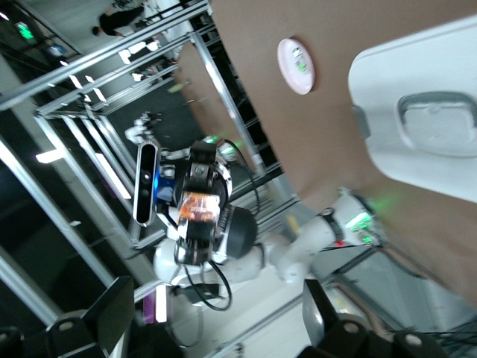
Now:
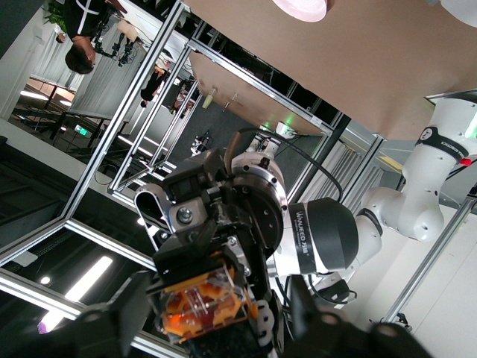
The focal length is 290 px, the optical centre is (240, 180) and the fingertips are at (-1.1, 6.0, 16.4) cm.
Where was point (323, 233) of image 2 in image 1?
[237, 229]
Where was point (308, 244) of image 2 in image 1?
[223, 231]
